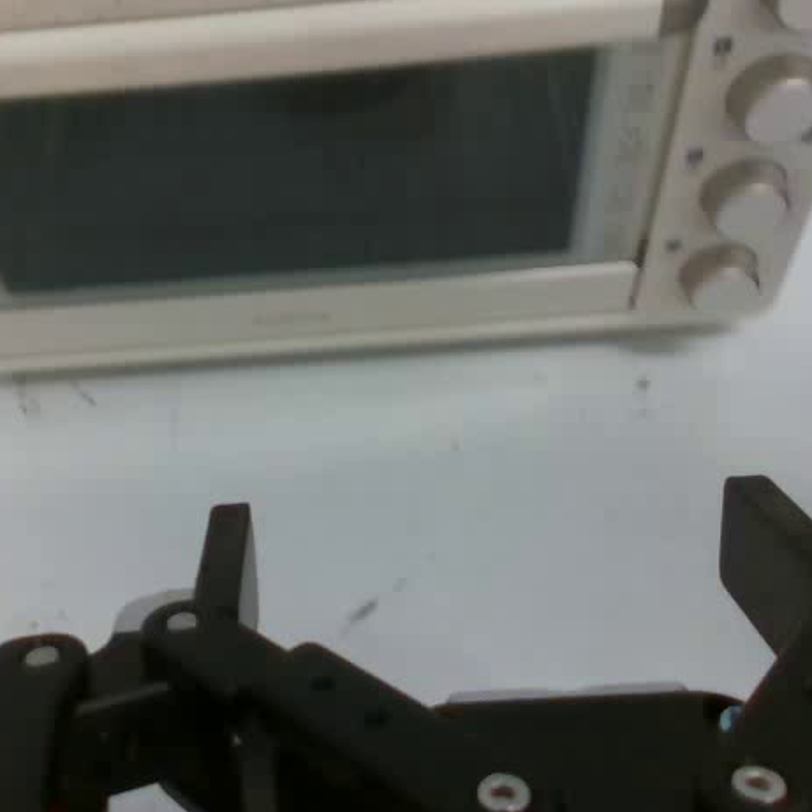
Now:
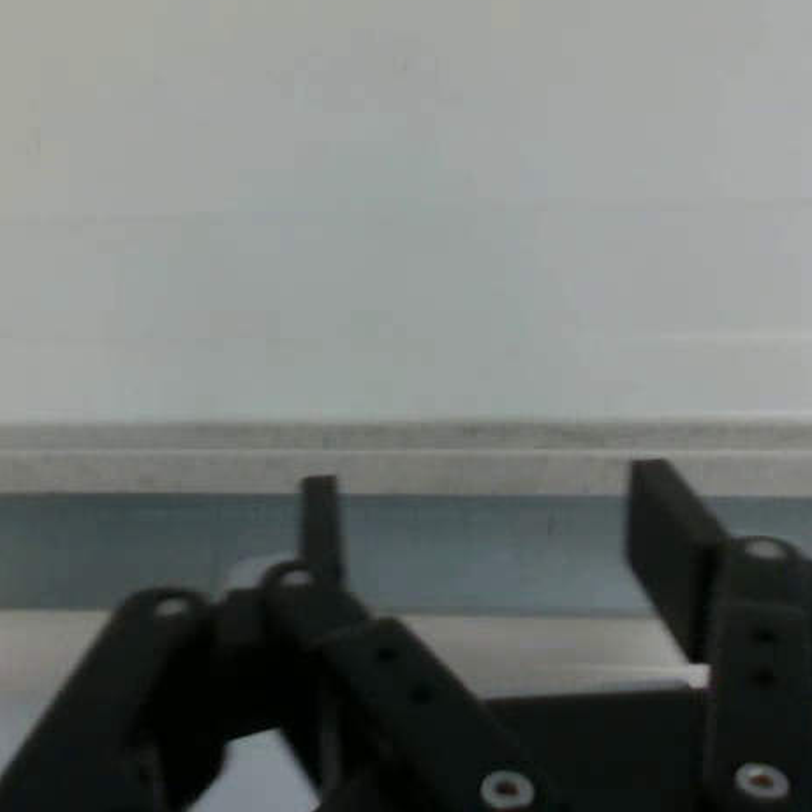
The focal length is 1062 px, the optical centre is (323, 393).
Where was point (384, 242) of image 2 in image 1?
out of view
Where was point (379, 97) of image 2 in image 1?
out of view
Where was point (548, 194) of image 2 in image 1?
out of view
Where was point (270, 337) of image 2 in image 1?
out of view
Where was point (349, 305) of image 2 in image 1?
out of view
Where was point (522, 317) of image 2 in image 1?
out of view
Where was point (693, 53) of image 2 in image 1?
out of view
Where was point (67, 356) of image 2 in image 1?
out of view
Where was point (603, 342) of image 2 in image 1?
out of view
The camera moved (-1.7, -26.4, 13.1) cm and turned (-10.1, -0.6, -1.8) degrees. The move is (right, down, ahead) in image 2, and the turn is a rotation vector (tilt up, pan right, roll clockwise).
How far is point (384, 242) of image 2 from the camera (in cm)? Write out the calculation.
In image 1: out of view, so can't triangulate
Estimated depth: about 26.2 cm
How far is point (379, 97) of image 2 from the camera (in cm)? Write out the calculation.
In image 1: out of view, so can't triangulate
Estimated depth: about 27.9 cm
